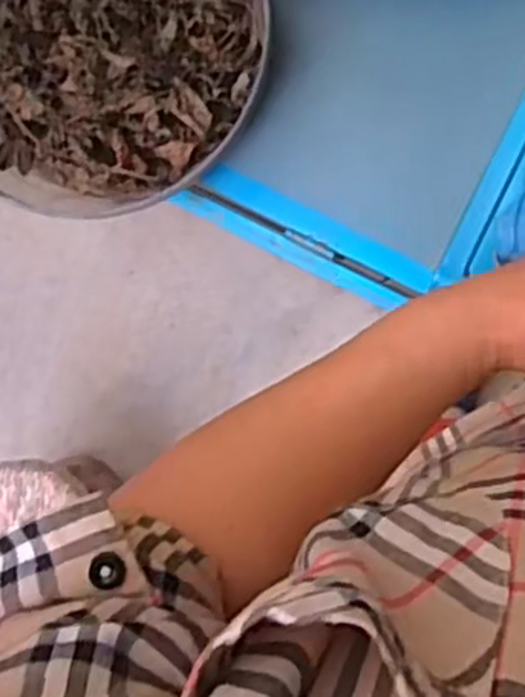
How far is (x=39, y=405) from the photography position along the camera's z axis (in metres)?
1.42

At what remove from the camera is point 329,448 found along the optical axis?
0.36 metres

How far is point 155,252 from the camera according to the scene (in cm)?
137.1

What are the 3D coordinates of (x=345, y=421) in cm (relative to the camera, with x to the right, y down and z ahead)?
(3.4, 2.7, 35.4)

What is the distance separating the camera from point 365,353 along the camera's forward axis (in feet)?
1.21

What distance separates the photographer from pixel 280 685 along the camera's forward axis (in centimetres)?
22.5

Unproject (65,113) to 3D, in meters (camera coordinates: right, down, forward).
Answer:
(-0.217, -0.262, 0.933)

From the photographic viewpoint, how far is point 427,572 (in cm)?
27.1

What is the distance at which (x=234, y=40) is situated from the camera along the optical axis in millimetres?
888

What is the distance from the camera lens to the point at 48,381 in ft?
4.62

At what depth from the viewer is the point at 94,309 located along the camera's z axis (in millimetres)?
1357

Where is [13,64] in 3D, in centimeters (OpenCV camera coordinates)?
(-27.7, -31.7, 93.3)
